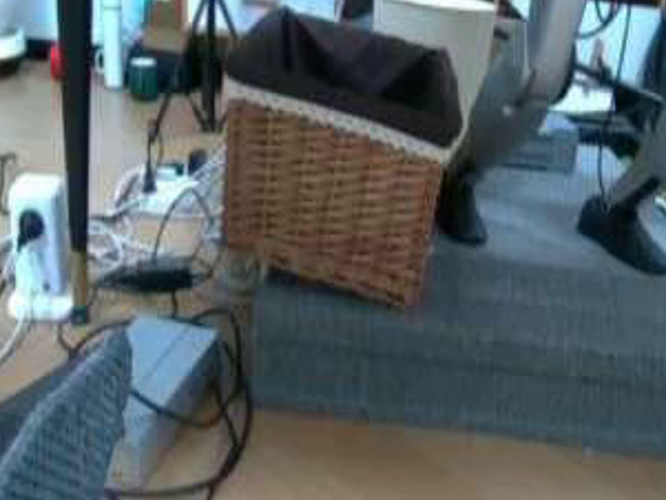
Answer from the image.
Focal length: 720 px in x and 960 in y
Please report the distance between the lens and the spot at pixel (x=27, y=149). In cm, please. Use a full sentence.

Seen from the camera, the spot at pixel (x=27, y=149) lies at a depth of 186.0 cm.

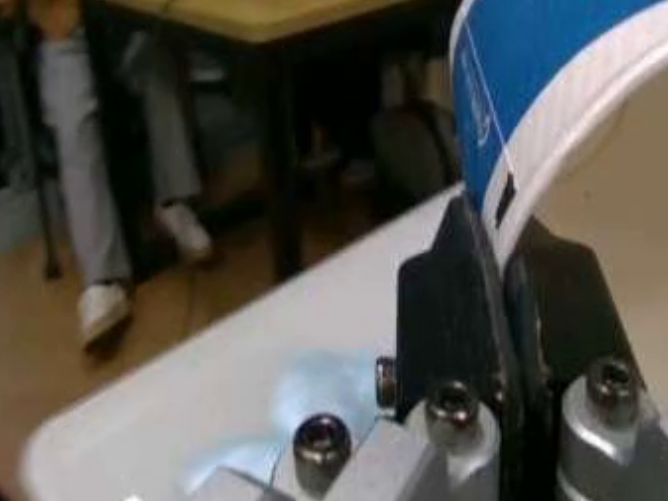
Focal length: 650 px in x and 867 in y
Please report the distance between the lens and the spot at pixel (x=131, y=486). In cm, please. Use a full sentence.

Seen from the camera, the spot at pixel (x=131, y=486) lies at a depth of 31.9 cm.

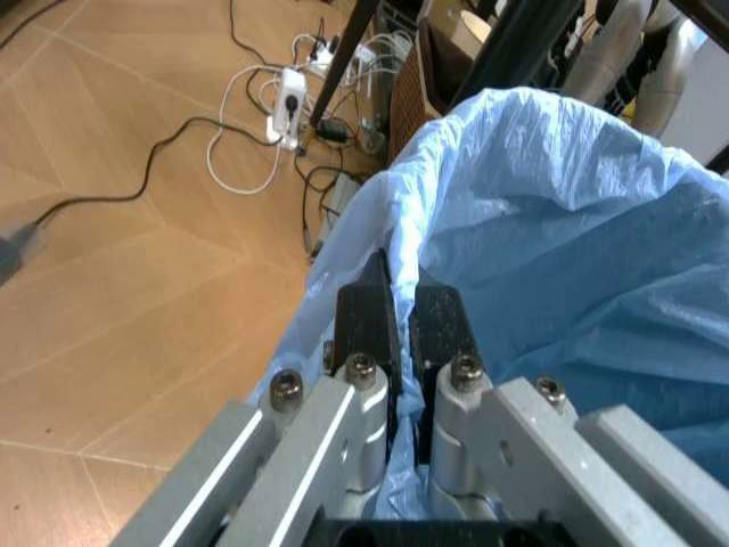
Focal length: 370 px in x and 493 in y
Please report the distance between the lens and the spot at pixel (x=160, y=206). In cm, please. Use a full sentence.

Seen from the camera, the spot at pixel (x=160, y=206) lies at a depth of 85.3 cm.

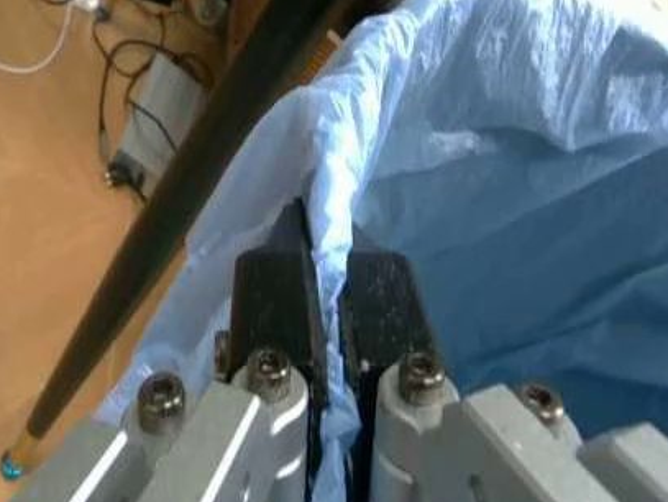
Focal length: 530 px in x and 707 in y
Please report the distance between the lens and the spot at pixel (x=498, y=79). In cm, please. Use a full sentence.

Seen from the camera, the spot at pixel (x=498, y=79) lies at a depth of 18.0 cm.

